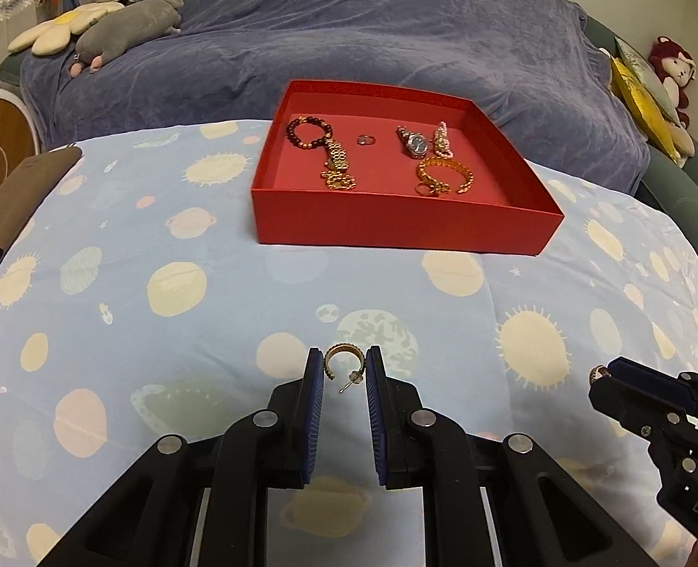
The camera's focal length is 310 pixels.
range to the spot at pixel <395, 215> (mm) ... 207
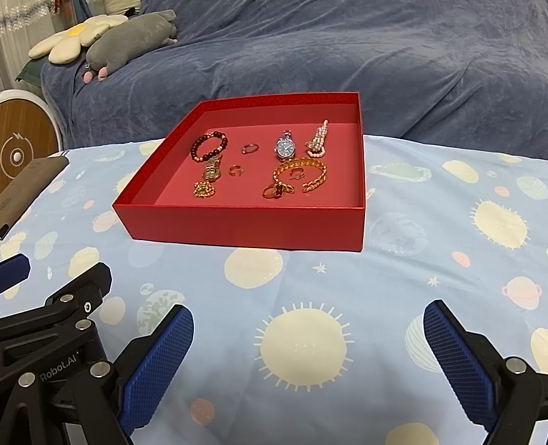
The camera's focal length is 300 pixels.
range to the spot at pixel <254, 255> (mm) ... 266
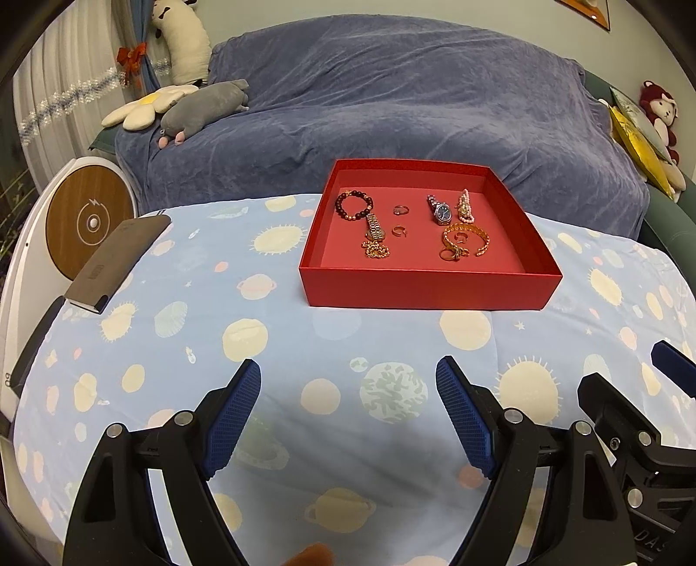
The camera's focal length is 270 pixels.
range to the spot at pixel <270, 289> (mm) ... 267
